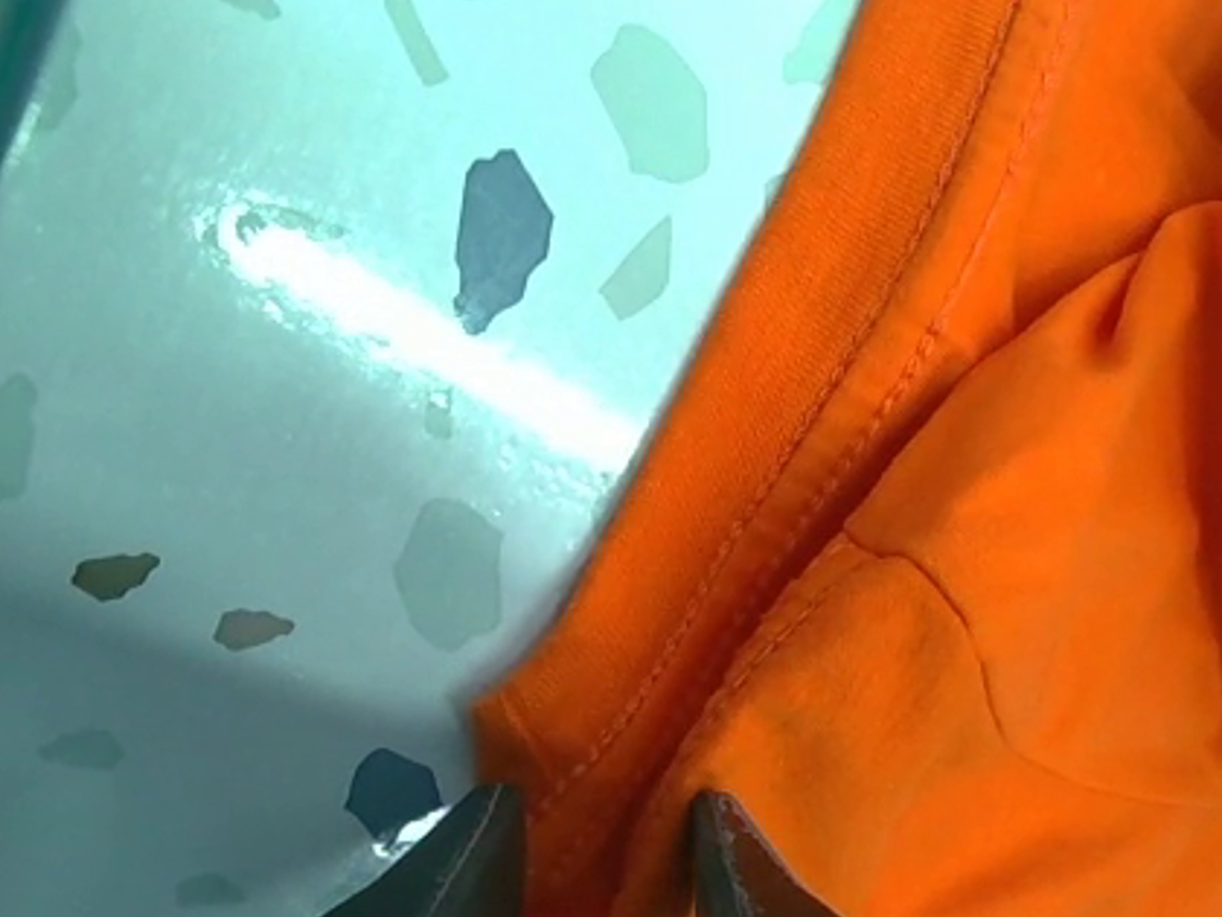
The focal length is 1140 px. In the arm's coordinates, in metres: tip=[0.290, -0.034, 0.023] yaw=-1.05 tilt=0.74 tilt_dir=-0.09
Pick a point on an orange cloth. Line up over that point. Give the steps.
Orange cloth: pixel (1203, 266)
Spot straight below the gripper: (576, 786)
Gap right in the image ≈ 0.110 m
Gap up in the image ≈ 0.072 m
Image right, in the arm's axes = (cos(yaw), sin(yaw)) = (cos(-1.05), sin(-1.05)) = (0.498, -0.867)
Image up, in the arm's axes = (-sin(yaw), cos(yaw)) = (0.867, 0.498)
Move = gap right × image right + gap up × image up = 0.110 × (0.498, -0.867) + 0.072 × (0.867, 0.498) = (0.117, -0.060) m
Goal = tip + move = (0.290, -0.034) + (0.117, -0.060) = (0.407, -0.094) m
Distance to move = √(0.117² + (-0.060)²) = 0.131 m
Already lined up (within 0.02 m)? 0.131 ≥ 0.02, so no
